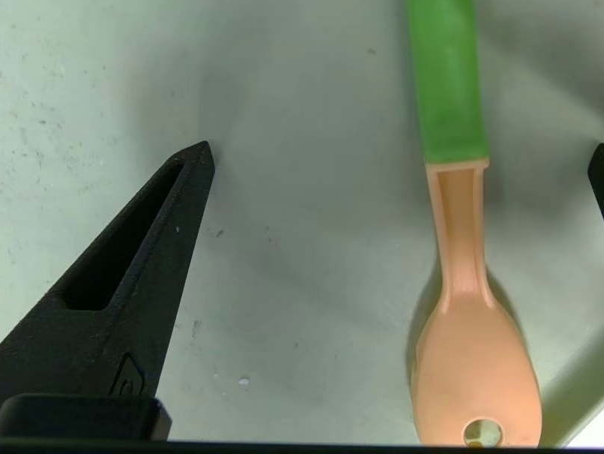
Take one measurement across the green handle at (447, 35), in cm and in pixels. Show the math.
Actual span ~ 1.4 cm
Edge pixels: (411, 39), (475, 33)
Apparent span = sqrt((475 - 411)**2 + (39 - 33)**2) = 64 px
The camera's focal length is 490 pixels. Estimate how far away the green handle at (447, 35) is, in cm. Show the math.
Depth = focal length * actual span / apparent span = 490 * 1.4 / 64 = 10.7 cm
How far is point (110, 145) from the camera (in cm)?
12.3
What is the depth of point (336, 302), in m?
0.14
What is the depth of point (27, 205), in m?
0.13
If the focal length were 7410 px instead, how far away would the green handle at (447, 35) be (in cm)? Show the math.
Depth = focal length * actual span / apparent span = 7410 * 1.4 / 64 = 162.1 cm
